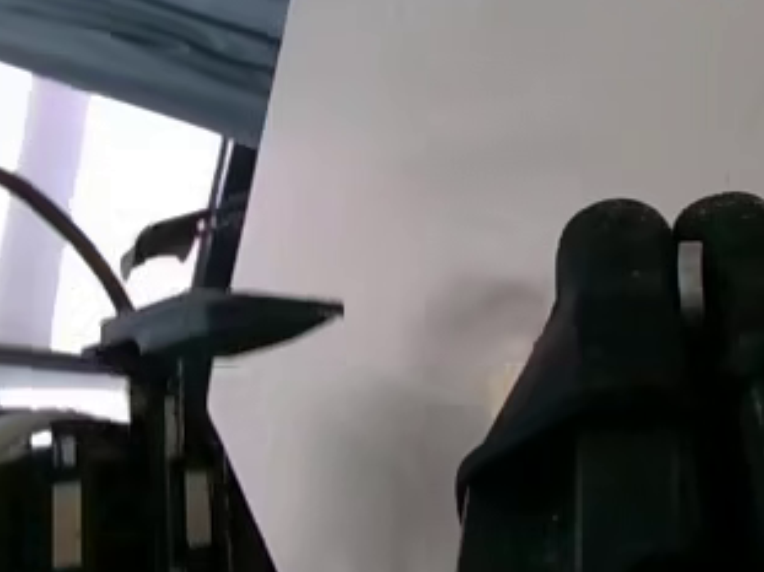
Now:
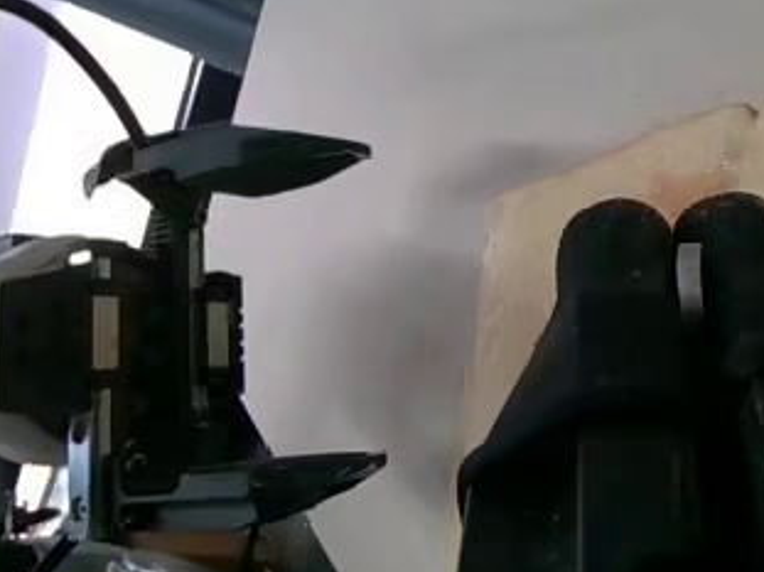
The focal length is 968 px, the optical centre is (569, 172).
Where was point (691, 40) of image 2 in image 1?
[706, 169]
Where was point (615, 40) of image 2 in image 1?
[619, 163]
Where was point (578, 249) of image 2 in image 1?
on the gripper
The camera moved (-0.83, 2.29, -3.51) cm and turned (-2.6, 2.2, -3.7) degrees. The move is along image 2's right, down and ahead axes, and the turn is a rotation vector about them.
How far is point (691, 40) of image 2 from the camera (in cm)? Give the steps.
Same point in image 1: (706, 169)
Lens distortion: small
Corrected for the turn = (706, 169) rotated by (2.6, -2.2, 3.7) degrees = (670, 133)
Parallax in y = 133 − 40 = 93 px
Pixels from centre = 133 − 172 = -39 px
Depth = (focal length × move down − pixels from centre × move ahead) / parallax = (968 × 2.29 − (-39) × (-3.51)) / 93 = (2216.72 − 136.89) / 93 = 2079.83 / 93 = 22.4 cm
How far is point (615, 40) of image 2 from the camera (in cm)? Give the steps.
Same point in image 1: (619, 163)
Lens distortion: small
Corrected for the turn = (619, 163) rotated by (2.6, -2.2, 3.7) degrees = (584, 121)
Parallax in y = 121 − 40 = 81 px
Pixels from centre = 121 − 172 = -51 px
Depth = (focal length × move down − pixels from centre × move ahead) / parallax = (968 × 2.29 − (-51) × (-3.51)) / 81 = (2216.72 − 179.01) / 81 = 2037.71 / 81 = 25.2 cm
